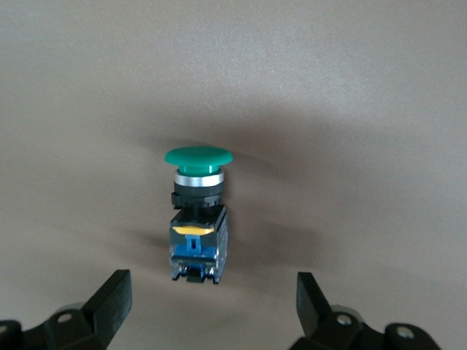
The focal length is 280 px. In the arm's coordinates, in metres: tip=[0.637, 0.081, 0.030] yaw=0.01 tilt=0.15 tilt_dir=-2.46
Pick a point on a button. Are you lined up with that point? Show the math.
Button: pixel (198, 219)
Going straight down, the gripper lands at: (217, 275)
Gap right in the picture ≈ -0.011 m
Gap up in the picture ≈ 0.035 m
Picture right, in the arm's axes = (cos(yaw), sin(yaw)) = (cos(0.01), sin(0.01)) = (1.000, 0.010)
Picture up, in the arm's axes = (-sin(yaw), cos(yaw)) = (-0.010, 1.000)
Move = gap right · picture right + gap up · picture up = -0.011 · (1.000, 0.010) + 0.035 · (-0.010, 1.000) = (-0.011, 0.035) m
New position = tip + move = (0.637, 0.081) + (-0.011, 0.035) = (0.626, 0.116) m
Distance to move = √((-0.011)² + 0.035²) = 0.037 m
Lined up (within 0.02 m)? 0.037 ≥ 0.02, so no
